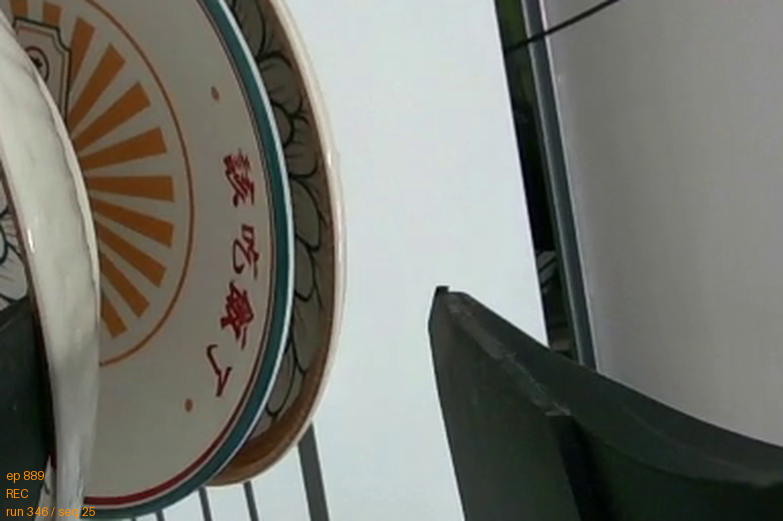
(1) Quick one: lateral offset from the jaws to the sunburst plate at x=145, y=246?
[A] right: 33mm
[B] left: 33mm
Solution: B
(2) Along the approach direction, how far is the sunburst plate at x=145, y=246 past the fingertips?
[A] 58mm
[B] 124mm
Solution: A
